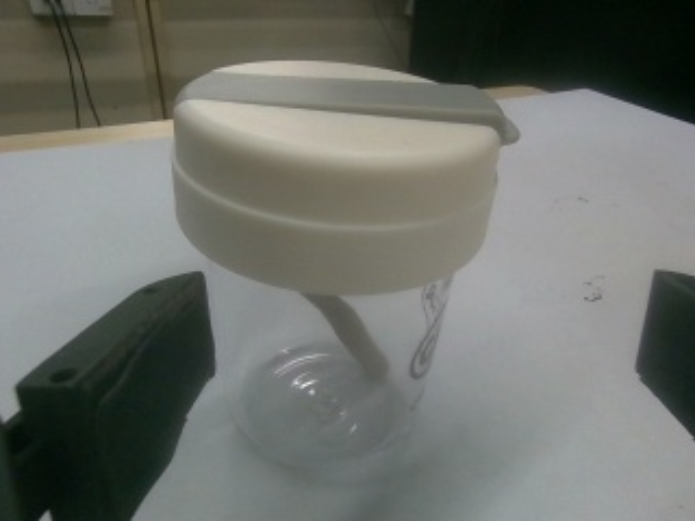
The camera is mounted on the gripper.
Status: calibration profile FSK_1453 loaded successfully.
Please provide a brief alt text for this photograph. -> Clear lidded cup between dark gripper fingers
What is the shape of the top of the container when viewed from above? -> Round
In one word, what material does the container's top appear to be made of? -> Plastic
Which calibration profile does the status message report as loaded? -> The loaded calibration profile is FSK_1453.
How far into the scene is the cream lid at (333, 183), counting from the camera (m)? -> 0.088
